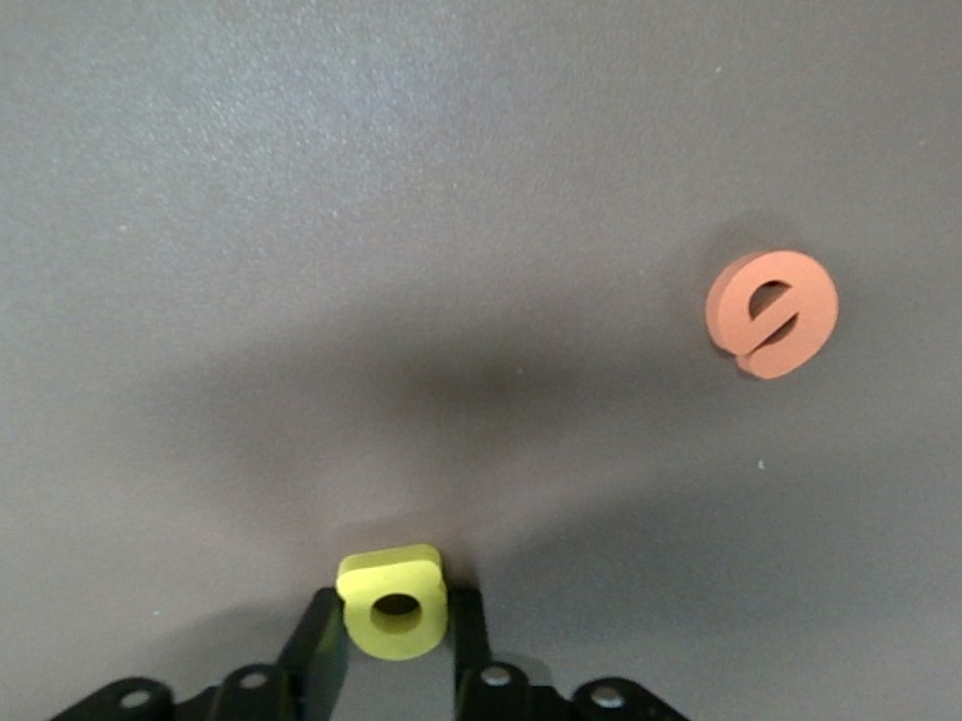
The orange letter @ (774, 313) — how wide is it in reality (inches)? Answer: 1.0 in wide.
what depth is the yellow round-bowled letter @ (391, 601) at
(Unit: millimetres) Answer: The camera is 157 mm from the yellow round-bowled letter @ (391, 601).
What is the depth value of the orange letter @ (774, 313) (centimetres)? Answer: 13.7 cm or so.
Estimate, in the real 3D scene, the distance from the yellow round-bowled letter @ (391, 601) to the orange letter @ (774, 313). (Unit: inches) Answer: roughly 4.3 in
